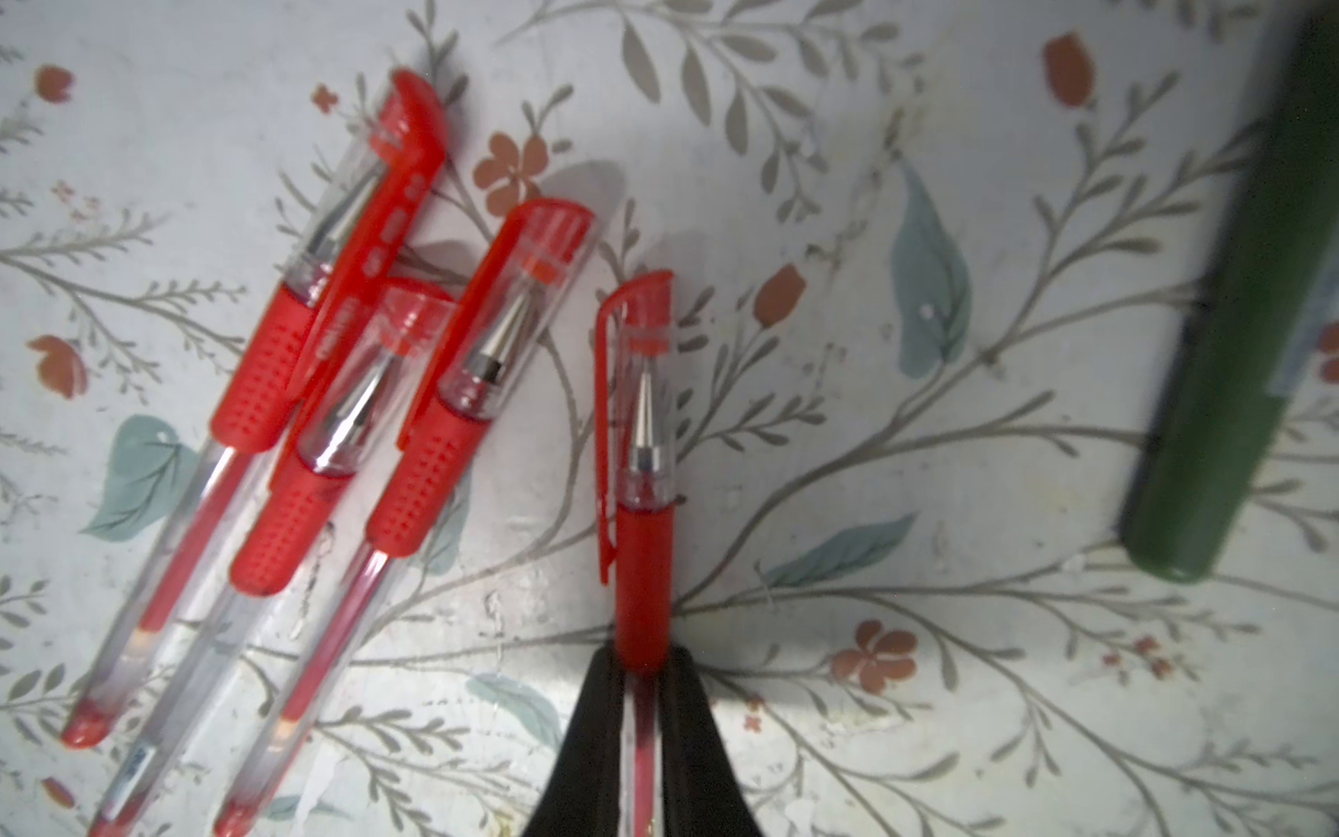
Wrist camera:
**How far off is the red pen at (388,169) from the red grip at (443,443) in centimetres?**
4.0 cm

